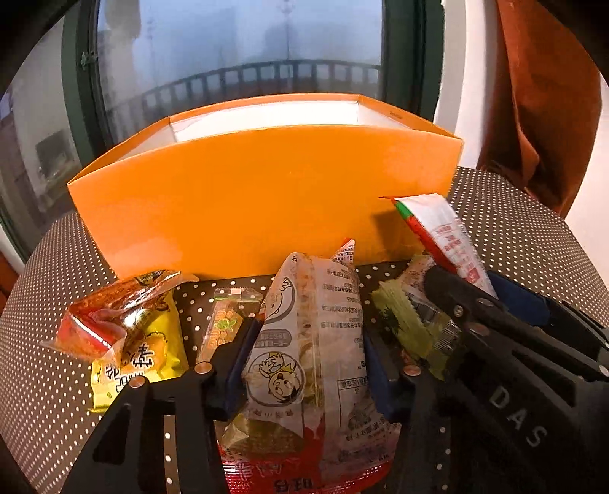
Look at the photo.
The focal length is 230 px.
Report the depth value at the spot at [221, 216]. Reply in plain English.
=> The depth is 13.2 cm.
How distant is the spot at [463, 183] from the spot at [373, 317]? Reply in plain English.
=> 33.8 cm or so.
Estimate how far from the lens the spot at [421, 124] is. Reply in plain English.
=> That's 14.7 cm.
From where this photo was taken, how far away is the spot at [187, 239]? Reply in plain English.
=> The depth is 14.1 cm.
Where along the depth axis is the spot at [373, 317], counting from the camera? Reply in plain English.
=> 16.1 cm, roughly.
